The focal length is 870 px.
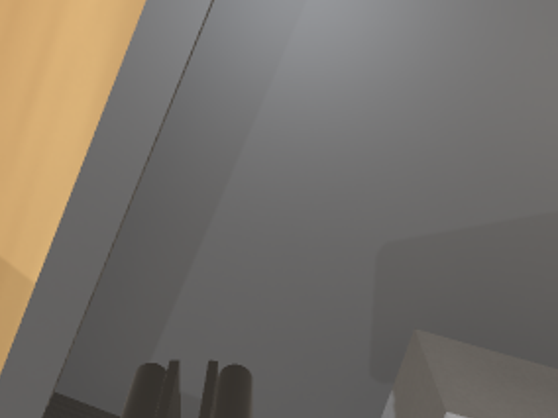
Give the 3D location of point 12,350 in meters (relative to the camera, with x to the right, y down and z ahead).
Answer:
(-0.036, 0.019, 0.120)

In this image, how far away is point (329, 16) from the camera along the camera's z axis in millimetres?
118

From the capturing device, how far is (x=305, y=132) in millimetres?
123

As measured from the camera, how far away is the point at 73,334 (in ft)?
0.393

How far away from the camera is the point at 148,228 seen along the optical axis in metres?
0.127

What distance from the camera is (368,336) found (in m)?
0.133

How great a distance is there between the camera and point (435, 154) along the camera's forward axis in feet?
0.408

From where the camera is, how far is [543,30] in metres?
0.119

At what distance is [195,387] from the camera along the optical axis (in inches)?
5.31

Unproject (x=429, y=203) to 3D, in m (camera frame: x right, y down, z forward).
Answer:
(0.022, -0.001, 0.126)
